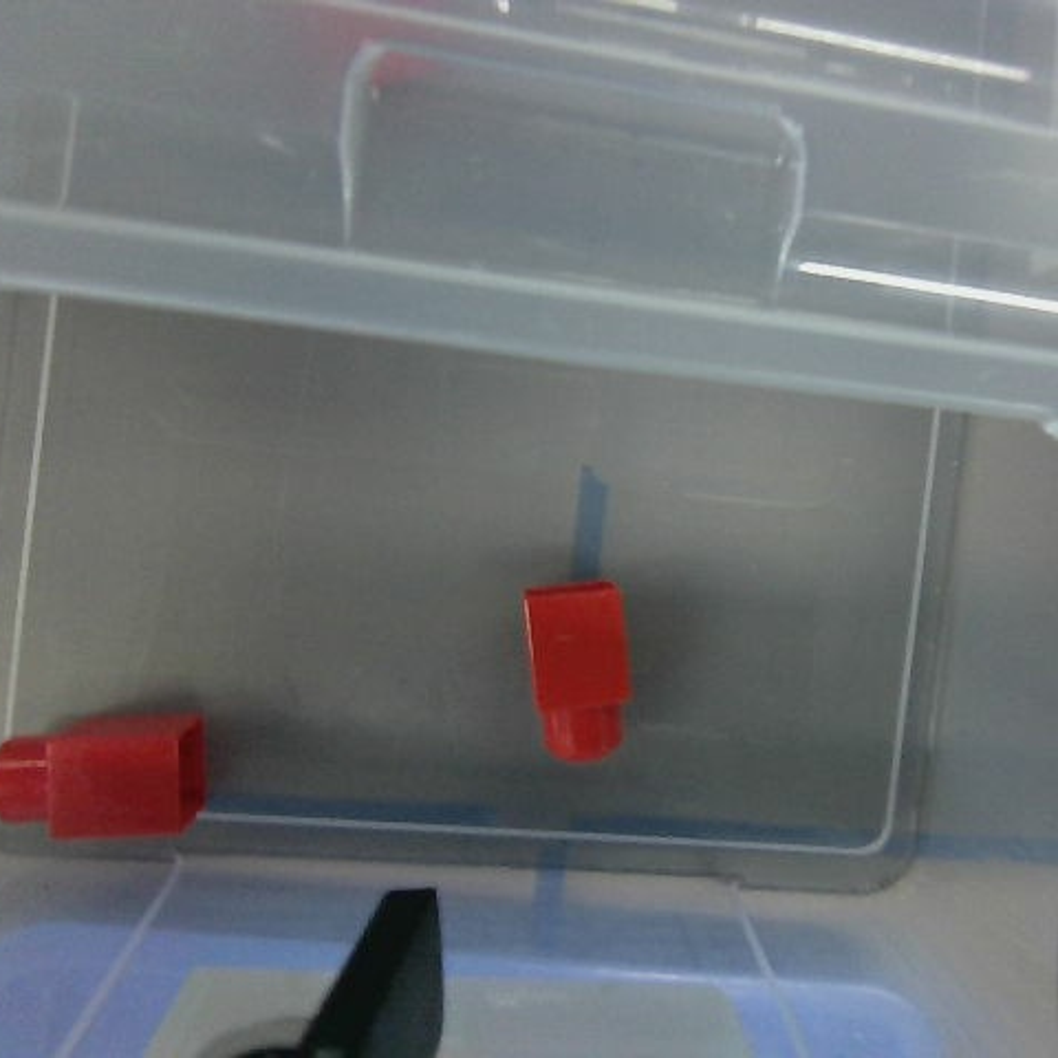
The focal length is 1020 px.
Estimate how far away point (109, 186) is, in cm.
32.9
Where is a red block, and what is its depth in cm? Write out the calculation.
Pixel: (576, 633)
Opposite edges: (571, 584), (589, 761)
Span in the image = sqrt((589 - 571)^2 + (761 - 584)^2) = 178 px
True span ≈ 5.9 cm
Distance = focal length * true span / span in the image = 1020 * 5.9 / 178 = 33.8 cm
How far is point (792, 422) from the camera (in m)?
0.37
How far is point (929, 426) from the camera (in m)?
0.38
